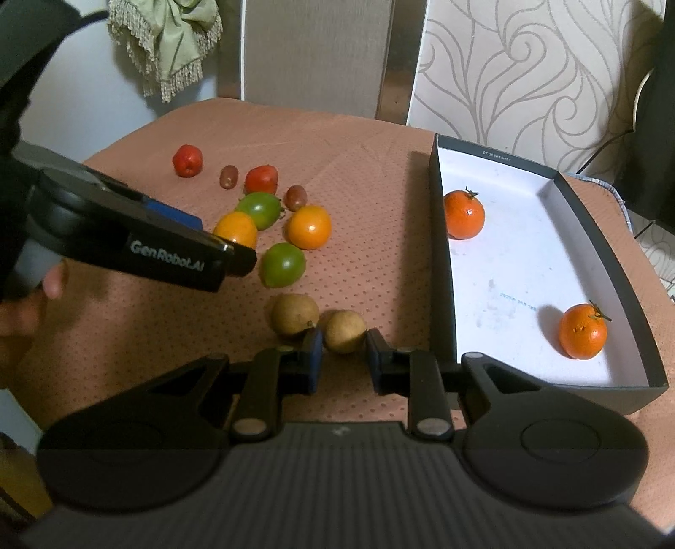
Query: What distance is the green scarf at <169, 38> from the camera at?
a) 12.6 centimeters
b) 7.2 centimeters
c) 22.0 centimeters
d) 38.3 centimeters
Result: d) 38.3 centimeters
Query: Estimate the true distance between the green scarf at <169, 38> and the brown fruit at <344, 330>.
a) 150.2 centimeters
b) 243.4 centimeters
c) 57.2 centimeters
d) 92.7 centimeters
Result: c) 57.2 centimeters
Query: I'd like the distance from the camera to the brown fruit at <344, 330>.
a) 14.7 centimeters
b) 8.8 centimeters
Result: a) 14.7 centimeters
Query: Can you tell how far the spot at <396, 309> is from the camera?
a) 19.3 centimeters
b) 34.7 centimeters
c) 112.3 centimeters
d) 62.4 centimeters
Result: a) 19.3 centimeters
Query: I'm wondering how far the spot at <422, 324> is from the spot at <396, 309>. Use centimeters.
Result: 1.9 centimeters
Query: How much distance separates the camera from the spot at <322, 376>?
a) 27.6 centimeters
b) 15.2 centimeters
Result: b) 15.2 centimeters
